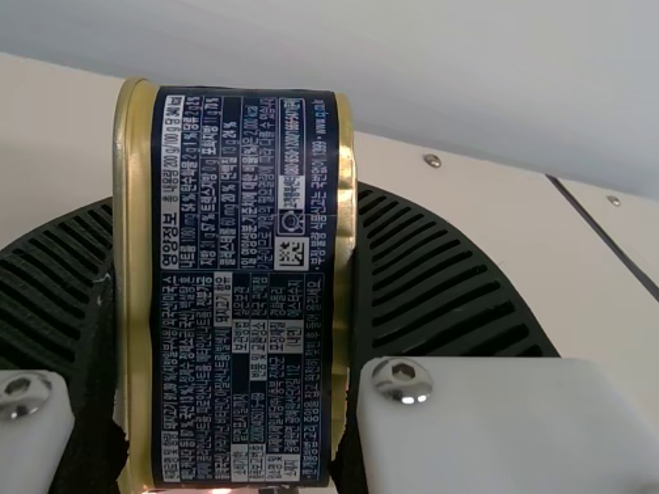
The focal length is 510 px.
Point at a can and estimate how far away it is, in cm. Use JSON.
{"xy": [244, 282], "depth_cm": 10.0}
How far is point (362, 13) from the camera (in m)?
0.355
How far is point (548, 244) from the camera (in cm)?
36.9
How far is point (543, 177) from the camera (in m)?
0.450
